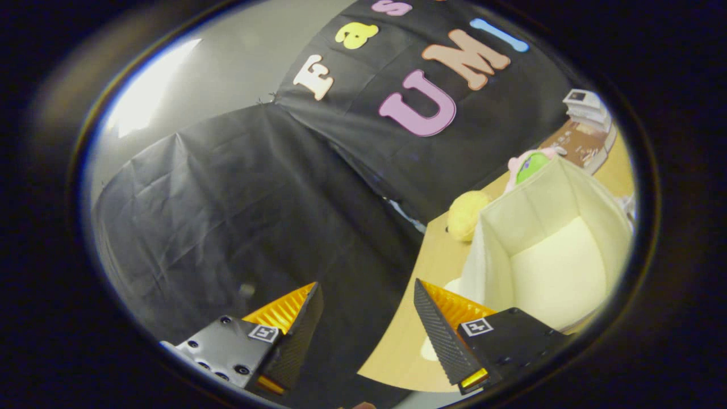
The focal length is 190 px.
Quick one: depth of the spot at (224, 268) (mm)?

537

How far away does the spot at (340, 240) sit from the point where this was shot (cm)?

82.4

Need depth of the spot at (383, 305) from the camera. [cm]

74.5

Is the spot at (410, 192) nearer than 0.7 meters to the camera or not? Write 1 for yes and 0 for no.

0

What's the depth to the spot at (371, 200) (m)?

1.008

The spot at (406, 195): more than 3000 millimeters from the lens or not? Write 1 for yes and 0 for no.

0

